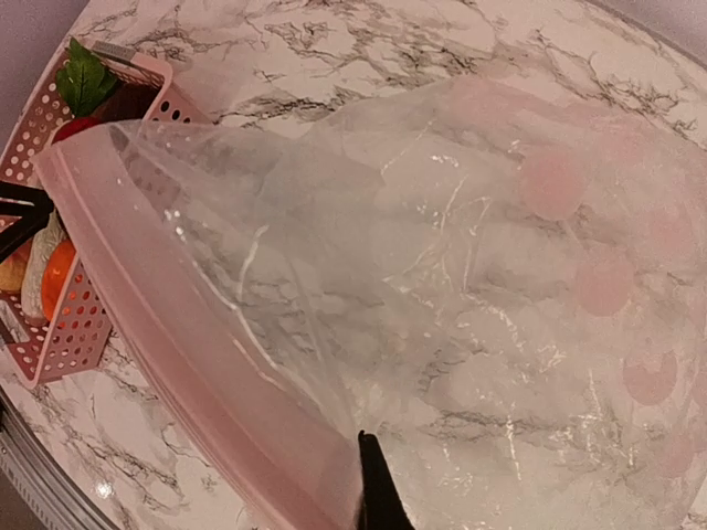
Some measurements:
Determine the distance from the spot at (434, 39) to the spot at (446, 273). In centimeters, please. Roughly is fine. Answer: Approximately 20 cm.
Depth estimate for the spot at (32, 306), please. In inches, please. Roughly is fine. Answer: Approximately 11 in.
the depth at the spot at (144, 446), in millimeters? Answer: Approximately 295 mm.
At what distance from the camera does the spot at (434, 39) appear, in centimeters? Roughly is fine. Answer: Approximately 28 cm.
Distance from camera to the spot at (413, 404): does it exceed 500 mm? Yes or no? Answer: No.
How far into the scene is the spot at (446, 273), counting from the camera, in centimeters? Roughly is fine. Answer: Approximately 26 cm.
